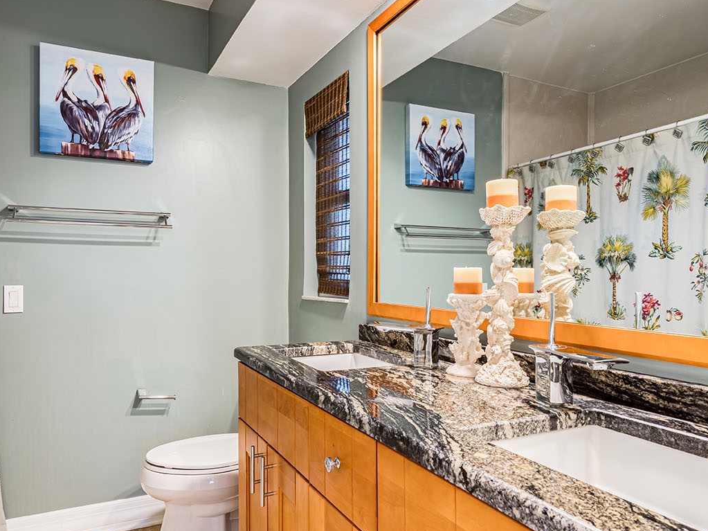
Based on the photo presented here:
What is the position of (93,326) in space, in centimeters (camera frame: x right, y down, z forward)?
(-117, 27, 237)

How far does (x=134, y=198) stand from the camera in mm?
2446

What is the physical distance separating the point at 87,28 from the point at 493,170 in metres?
1.98

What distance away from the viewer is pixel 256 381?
167cm

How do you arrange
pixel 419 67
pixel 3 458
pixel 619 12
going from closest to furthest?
pixel 619 12
pixel 419 67
pixel 3 458

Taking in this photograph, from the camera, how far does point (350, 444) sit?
3.60 feet

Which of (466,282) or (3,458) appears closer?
(466,282)

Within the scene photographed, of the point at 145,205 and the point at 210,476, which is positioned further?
the point at 145,205

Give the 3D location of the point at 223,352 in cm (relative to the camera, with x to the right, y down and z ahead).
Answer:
(-65, 43, 264)

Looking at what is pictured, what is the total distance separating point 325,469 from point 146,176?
5.84 ft

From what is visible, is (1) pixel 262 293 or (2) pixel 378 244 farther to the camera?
(1) pixel 262 293

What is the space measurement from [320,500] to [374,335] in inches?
31.7

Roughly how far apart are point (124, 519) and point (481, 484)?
87.4 inches

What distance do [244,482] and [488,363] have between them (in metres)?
0.96

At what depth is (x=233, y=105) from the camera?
268 cm

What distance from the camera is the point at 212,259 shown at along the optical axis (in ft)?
8.61

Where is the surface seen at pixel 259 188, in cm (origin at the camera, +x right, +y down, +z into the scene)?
(-48, -39, 274)

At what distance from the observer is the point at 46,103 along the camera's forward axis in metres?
2.24

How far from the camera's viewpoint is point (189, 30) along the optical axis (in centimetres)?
258

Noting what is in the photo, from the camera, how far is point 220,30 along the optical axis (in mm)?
2408

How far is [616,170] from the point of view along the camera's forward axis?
1.16 m

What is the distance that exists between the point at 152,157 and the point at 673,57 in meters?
2.09

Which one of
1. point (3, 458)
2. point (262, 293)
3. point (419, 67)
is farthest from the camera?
point (262, 293)
